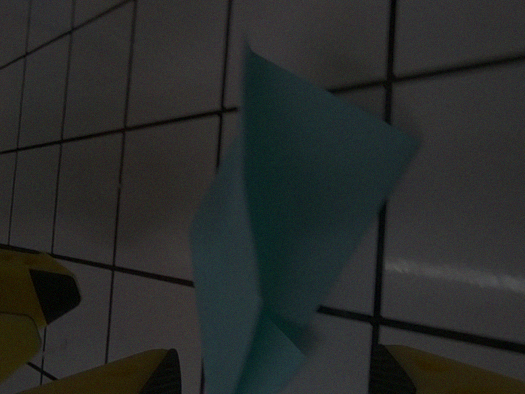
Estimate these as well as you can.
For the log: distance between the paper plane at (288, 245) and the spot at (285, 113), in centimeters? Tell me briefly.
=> Estimated: 6.2 cm.
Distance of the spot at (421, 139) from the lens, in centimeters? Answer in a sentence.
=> The camera is 16.4 cm from the spot at (421, 139).
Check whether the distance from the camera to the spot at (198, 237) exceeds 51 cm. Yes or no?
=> No
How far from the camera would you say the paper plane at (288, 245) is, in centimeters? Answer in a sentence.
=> It's about 19.8 cm away.
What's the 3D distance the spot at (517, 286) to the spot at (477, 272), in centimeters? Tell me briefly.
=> ~1.3 cm
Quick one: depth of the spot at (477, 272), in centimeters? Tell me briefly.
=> 14.5 cm, roughly.
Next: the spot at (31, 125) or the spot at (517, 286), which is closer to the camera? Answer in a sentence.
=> The spot at (517, 286) sits closer.
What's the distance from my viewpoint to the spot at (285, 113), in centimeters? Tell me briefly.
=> 19.1 cm, roughly.
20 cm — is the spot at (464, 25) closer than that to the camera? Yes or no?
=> Yes
